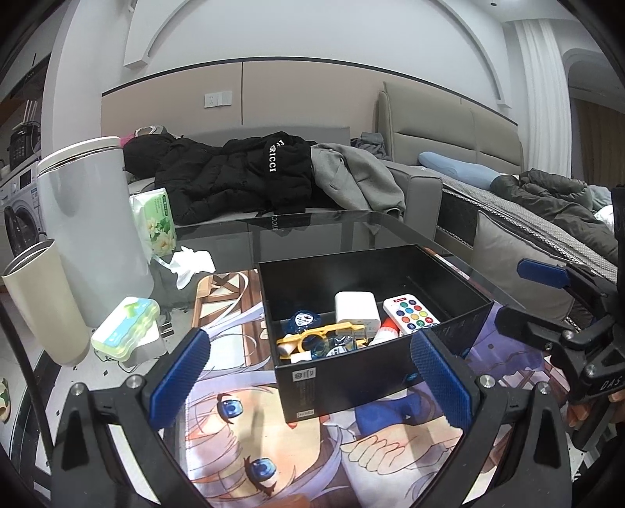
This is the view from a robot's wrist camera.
Question: What is the distance between the camera and the tissue pack at (154, 221) in mm? Just the number.
Answer: 344

Question: What distance is the black open box at (347, 385) from the camera at in mm? Just the number.
Answer: 137

Question: Could you work out the distance between the black open box at (347, 385) and point (322, 185) in mm? Just the number.
Answer: 806

Question: Determine the distance from point (154, 261) to the tissue pack at (154, 221). (in mm) Just the number.
Answer: 69

Question: Which is farther out, the white charger block at (356, 307) or point (322, 185)?
Answer: point (322, 185)

